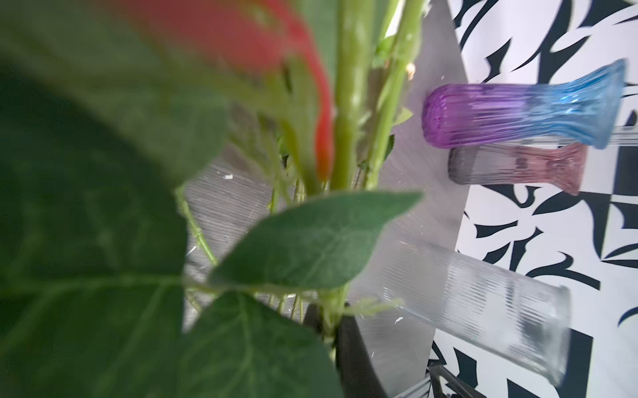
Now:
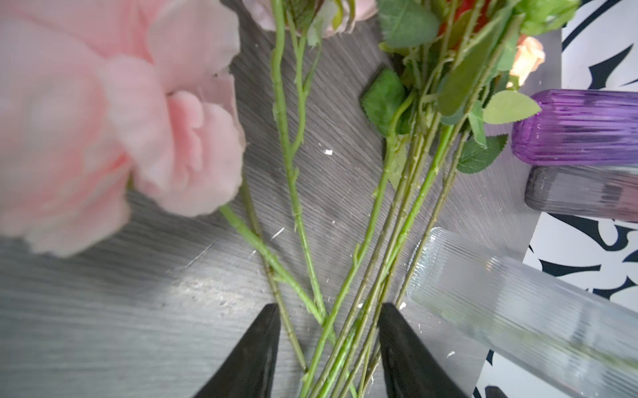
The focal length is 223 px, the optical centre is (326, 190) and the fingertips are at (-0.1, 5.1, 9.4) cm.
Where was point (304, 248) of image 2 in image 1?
[209, 256]
